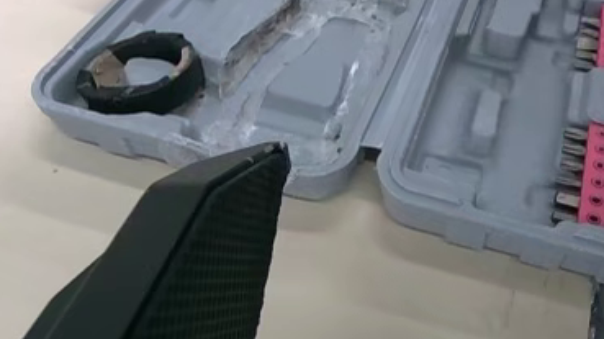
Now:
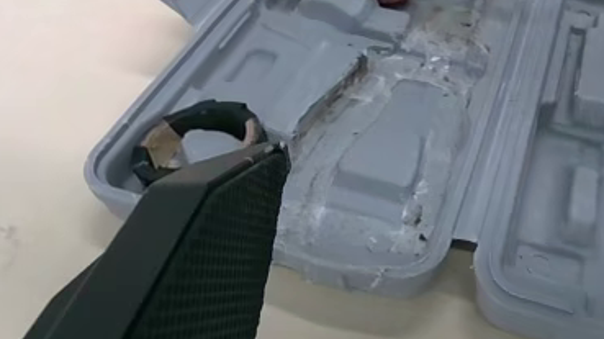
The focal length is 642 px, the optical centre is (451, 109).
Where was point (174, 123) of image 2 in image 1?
[117, 51]
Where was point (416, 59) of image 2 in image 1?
[348, 0]
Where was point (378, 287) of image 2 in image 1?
[292, 186]
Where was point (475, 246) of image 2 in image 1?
[379, 151]
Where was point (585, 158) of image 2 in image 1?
[496, 85]
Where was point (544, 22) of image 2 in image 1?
out of view
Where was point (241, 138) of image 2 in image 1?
[176, 63]
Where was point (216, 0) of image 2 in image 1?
out of view
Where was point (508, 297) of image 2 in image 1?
[407, 193]
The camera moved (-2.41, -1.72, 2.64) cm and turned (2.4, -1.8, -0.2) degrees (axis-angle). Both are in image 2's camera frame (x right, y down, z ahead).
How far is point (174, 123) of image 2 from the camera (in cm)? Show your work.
Same point in image 1: (117, 51)
Lens distortion: small
Corrected for the turn = (117, 51) rotated by (-2.4, 1.8, 0.2) degrees = (143, 78)
Disparity in y = 78 - 123 = -45 px
Pixels from centre = 78 - 109 = -31 px
Depth = (focal length * move down - pixels from centre * move ahead) / disparity = (642 * (-1.72) - (-31) * 2.64) / (-45) = (-1104.24 - (-81.84)) / (-45) = -1022.4 / (-45) = 22.7 cm
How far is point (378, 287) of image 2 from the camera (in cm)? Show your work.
Same point in image 1: (292, 186)
Lens distortion: small
Corrected for the turn = (292, 186) rotated by (-2.4, 1.8, 0.2) degrees = (312, 212)
Disparity in y = 212 - 287 = -75 px
Pixels from centre = 212 - 109 = 103 px
Depth = (focal length * move down - pixels from centre * move ahead) / disparity = (642 * (-1.72) - 103 * 2.64) / (-75) = (-1104.24 - 271.92) / (-75) = -1376.16 / (-75) = 18.3 cm
